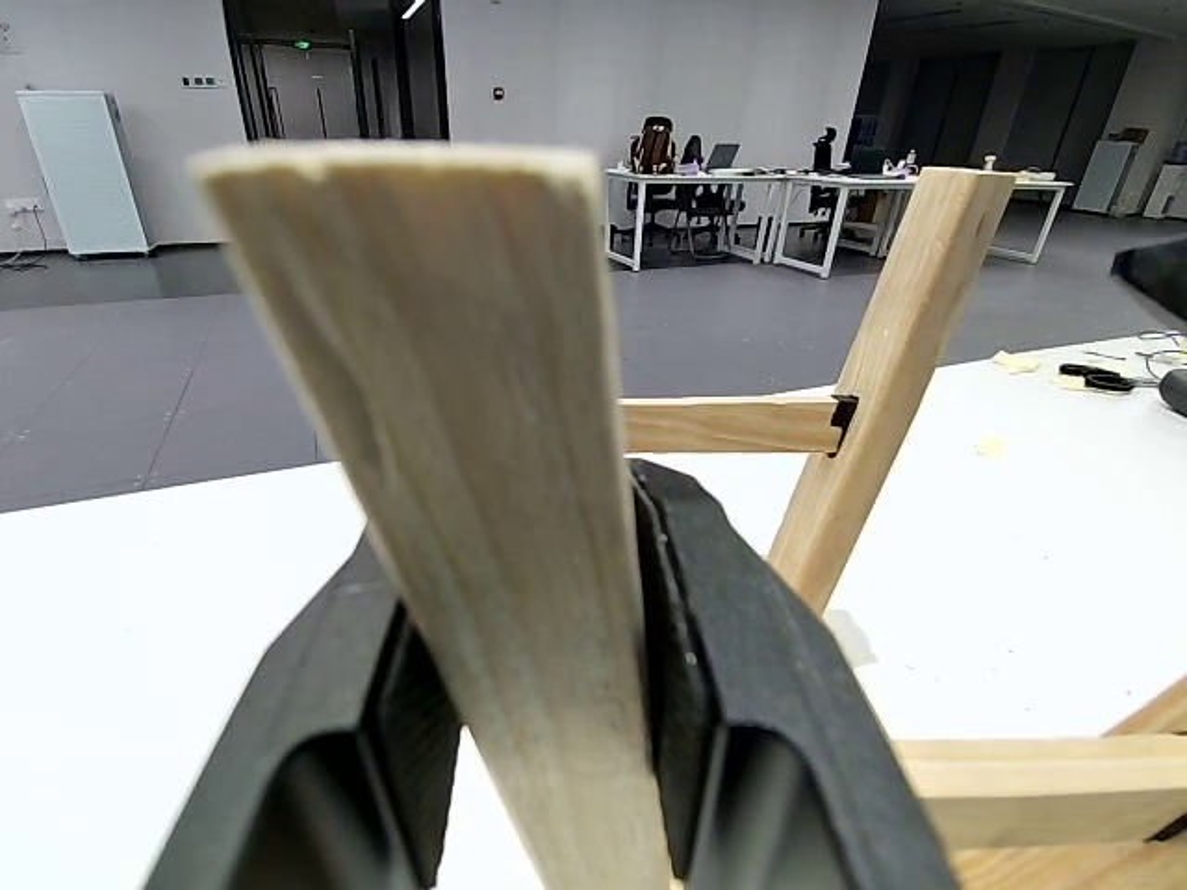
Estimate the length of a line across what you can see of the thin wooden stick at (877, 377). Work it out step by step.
Physical size ≈ 2.8 cm
Opposite edges: (846, 364), (921, 396)
Apparent size = sqrt((921 - 846)^2 + (396 - 364)^2) = 82 px
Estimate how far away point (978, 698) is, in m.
0.26
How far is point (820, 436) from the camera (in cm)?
21.0
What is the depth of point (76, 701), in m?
0.23
